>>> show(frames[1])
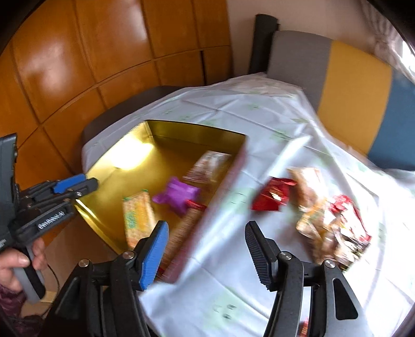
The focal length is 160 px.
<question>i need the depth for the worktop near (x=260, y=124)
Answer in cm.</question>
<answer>39.3</answer>
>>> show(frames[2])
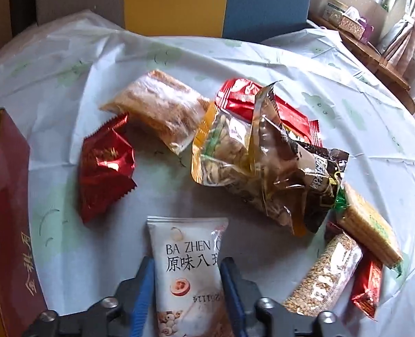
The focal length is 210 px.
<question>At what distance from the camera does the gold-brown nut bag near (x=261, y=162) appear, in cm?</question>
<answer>10.7</answer>
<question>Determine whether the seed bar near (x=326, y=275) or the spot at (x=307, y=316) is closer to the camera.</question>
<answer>spot at (x=307, y=316)</answer>
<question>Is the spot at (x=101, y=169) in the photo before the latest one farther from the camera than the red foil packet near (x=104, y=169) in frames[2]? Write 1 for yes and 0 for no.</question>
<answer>1</answer>
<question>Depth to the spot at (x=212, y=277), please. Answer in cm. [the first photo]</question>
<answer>17.2</answer>
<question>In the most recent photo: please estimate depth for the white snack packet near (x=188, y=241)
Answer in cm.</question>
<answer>10.6</answer>
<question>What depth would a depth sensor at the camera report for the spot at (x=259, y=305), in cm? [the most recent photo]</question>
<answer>6.8</answer>
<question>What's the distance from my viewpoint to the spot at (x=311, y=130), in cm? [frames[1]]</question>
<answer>35.3</answer>
